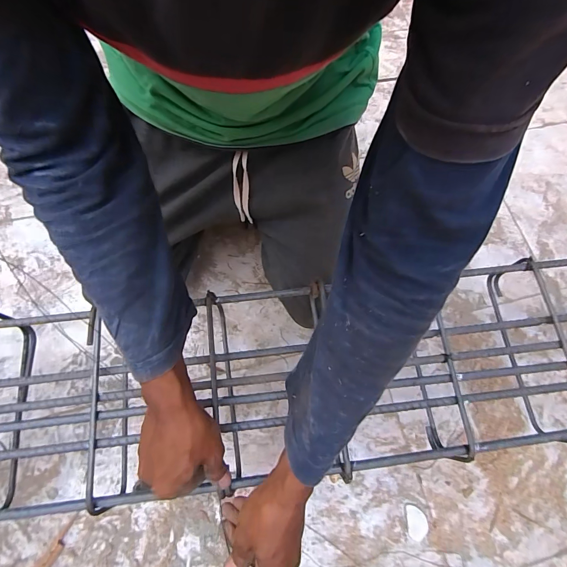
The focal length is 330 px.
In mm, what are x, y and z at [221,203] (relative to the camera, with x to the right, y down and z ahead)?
(-90, -116, 474)

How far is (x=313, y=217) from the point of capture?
0.484 metres

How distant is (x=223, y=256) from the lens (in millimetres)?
662

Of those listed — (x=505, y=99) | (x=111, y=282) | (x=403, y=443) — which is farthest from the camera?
(x=403, y=443)

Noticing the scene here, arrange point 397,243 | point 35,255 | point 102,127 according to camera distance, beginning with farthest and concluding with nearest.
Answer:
point 35,255
point 102,127
point 397,243

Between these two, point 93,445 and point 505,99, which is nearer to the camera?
point 505,99

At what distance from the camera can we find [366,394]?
0.855 feet

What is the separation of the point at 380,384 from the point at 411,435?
392 mm

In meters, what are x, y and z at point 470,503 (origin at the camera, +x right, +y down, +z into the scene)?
(0.308, 0.362, 0.538)

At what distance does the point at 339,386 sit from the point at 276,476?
0.380 ft

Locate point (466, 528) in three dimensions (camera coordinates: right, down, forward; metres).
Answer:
(0.295, 0.395, 0.527)

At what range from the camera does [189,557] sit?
0.498 meters

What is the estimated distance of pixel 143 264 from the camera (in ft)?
0.905

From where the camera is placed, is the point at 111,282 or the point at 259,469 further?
the point at 259,469

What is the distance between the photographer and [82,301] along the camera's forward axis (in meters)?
0.623

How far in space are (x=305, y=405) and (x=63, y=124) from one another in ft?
0.945

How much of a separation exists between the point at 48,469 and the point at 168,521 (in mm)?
212

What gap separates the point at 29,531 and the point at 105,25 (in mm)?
675

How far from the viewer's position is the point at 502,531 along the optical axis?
0.527 meters

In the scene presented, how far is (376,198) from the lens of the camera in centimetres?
21.3

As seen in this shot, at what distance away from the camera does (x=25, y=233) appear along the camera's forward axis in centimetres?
65.8

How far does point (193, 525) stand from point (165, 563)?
0.063m

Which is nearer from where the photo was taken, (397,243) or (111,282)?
(397,243)
